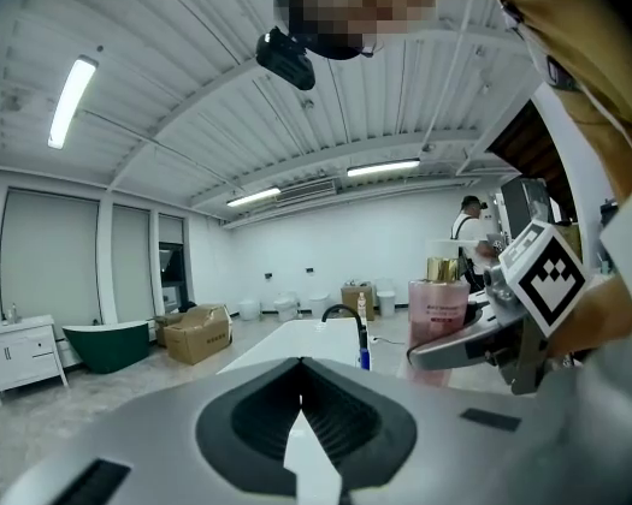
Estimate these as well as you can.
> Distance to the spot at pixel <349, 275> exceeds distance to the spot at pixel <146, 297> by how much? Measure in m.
1.55m
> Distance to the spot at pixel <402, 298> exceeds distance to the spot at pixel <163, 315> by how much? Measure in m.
1.45m
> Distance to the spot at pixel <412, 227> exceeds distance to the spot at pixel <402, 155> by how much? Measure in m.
0.76m
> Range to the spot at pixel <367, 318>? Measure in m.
3.17m
